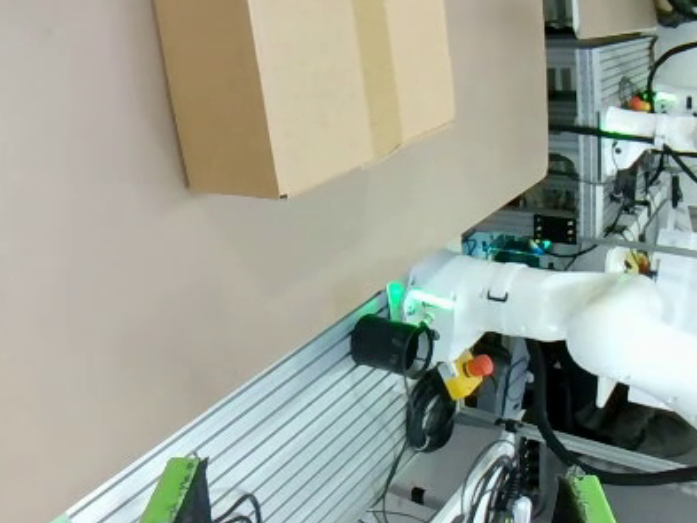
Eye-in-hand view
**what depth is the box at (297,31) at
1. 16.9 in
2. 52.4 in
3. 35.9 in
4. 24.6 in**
1.

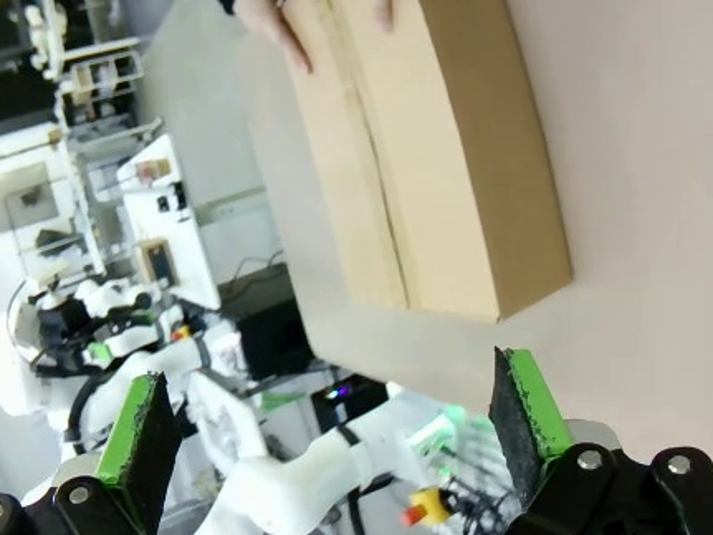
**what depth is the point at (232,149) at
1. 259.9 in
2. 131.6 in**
2.

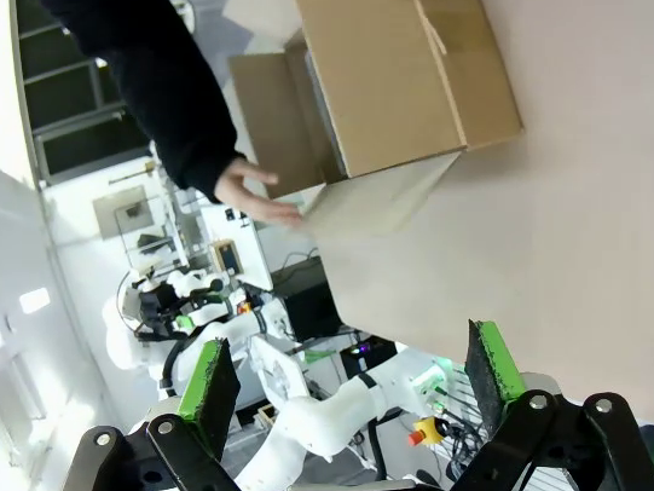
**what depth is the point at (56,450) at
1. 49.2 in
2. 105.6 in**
2.

